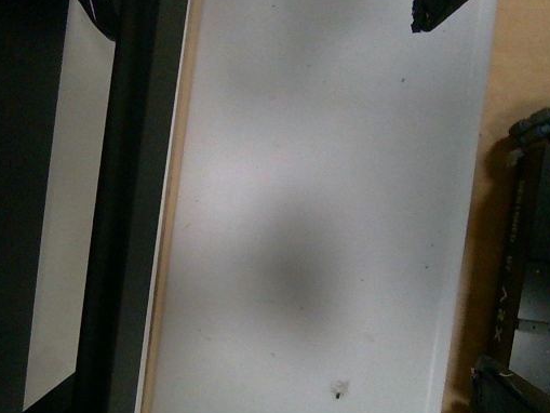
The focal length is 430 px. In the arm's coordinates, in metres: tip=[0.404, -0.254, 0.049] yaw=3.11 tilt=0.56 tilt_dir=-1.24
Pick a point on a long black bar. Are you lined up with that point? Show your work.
Long black bar: pixel (136, 212)
Where the gripper would land: (318, 300)
Offset right in the picture ≈ -0.024 m
Offset up in the picture ≈ 0.029 m
Picture right, in the arm's axes = (cos(yaw), sin(yaw)) = (cos(3.11), sin(3.11)) = (-1.000, 0.032)
Picture up, in the arm's axes = (-sin(yaw), cos(yaw)) = (-0.032, -1.000)
Move = offset right × picture right + offset up × picture up = -0.024 × (-1.000, 0.032) + 0.029 × (-0.032, -1.000) = (0.023, -0.030) m
New position = tip + move = (0.404, -0.254) + (0.023, -0.030) = (0.427, -0.284) m
Distance to move = √(0.023² + (-0.030)²) = 0.038 m
Lined up (within 0.02 m)? 0.038 ≥ 0.02, so no
